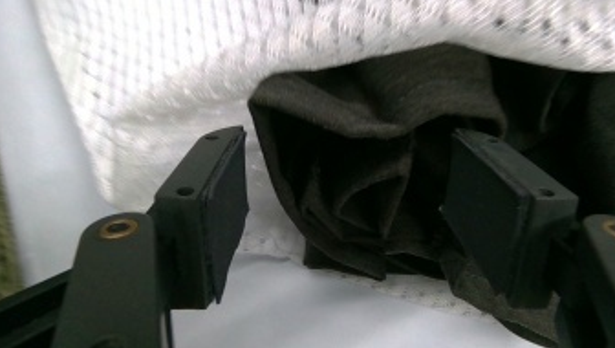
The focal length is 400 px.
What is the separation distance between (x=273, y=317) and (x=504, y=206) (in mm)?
103

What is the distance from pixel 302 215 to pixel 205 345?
0.069 metres

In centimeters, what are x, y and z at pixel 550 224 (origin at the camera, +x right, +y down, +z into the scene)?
(4.5, 0.9, 7.1)

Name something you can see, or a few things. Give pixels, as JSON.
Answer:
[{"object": "mesh bag", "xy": [301, 21]}, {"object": "dark garment", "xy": [374, 121]}]

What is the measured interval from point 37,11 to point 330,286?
0.189 metres

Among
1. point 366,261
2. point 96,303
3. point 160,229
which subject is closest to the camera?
point 96,303

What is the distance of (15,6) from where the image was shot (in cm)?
19.6

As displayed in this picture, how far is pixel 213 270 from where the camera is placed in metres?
0.079

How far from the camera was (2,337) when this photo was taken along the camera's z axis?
0.063 meters

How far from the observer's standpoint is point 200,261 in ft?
0.252

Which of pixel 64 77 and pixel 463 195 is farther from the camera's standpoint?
pixel 64 77

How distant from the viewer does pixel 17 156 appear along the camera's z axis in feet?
0.548

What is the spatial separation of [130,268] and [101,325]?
1.1 centimetres

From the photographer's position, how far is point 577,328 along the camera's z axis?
6.4cm

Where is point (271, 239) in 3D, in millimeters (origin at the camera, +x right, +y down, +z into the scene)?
(-14, 26, 160)

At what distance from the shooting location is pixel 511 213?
7.4 cm

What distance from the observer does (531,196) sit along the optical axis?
0.235 ft

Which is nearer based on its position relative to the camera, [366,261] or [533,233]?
[533,233]
